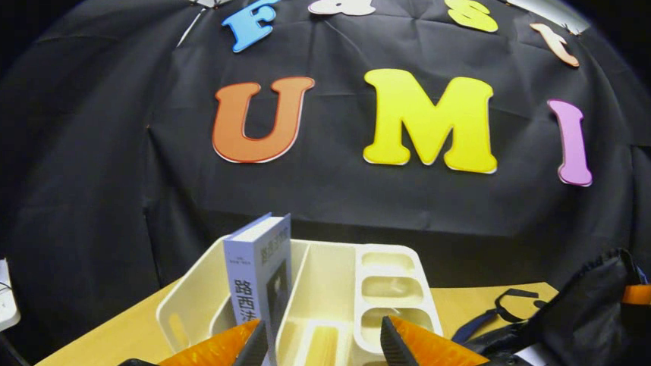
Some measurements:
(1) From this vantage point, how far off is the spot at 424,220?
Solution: 0.530 metres
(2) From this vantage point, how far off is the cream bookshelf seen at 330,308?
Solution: 0.368 metres
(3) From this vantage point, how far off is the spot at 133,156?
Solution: 0.610 metres
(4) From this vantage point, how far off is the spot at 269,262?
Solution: 0.252 metres
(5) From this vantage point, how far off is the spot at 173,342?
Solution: 0.190 metres
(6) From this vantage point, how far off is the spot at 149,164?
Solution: 0.646 metres
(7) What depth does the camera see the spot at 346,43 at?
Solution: 0.582 metres
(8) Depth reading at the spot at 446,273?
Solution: 0.522 metres
